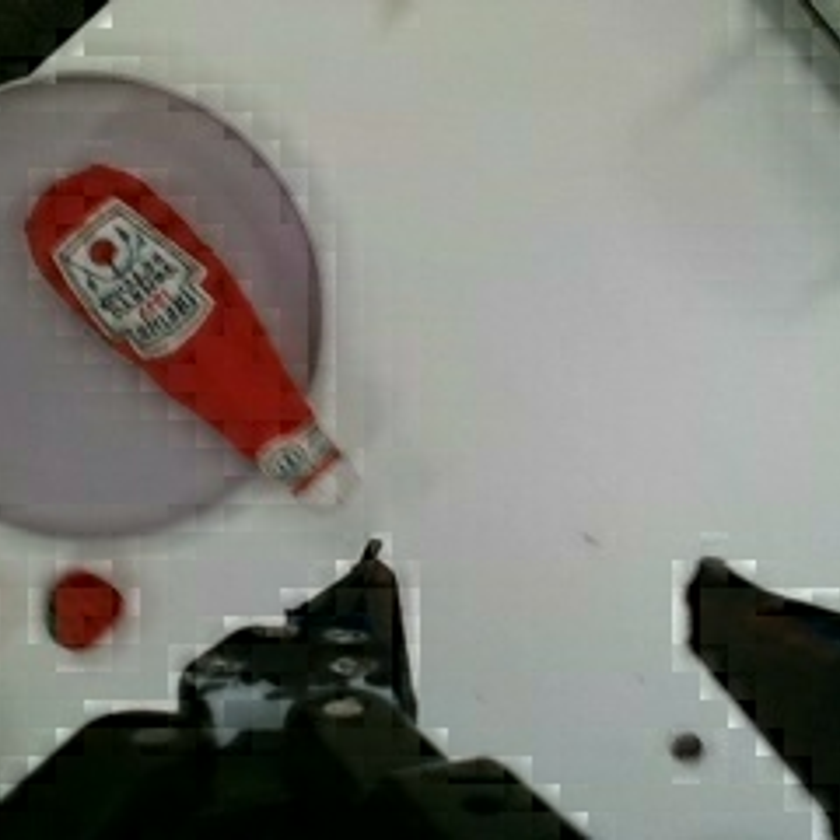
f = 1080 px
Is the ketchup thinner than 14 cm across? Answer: Yes
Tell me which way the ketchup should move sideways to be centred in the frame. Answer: Right
